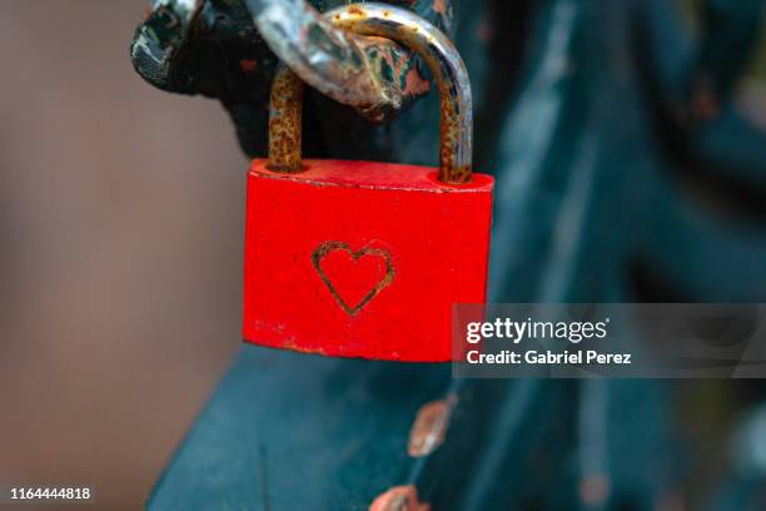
Looking at this photo, what's the depth of the padlock body in inches? Reply in plain English. -> The camera's distance to the padlock body comes out to 8.2 in.
Looking at this photo, what's the depth of the surface at (429,274) in inches? Reply in plain English. -> The camera's distance to the surface at (429,274) comes out to 8.3 in.
Looking at this photo, what's the depth of the surface at (730,338) in inches? Reply in plain English. -> The camera's distance to the surface at (730,338) comes out to 10.5 in.
Looking at this photo, what's the depth of the surface at (419,125) in inches? Reply in plain English. -> The camera's distance to the surface at (419,125) comes out to 9.6 in.
Looking at this photo, what's the depth of the surface at (417,395) in inches? Reply in plain English. -> The camera's distance to the surface at (417,395) comes out to 9.7 in.
Work out how far the padlock body at (363,258) is from the surface at (429,274). (Unit: inches) Reply in plain English. -> As the crow flies, the padlock body at (363,258) to the surface at (429,274) is 0.4 in.
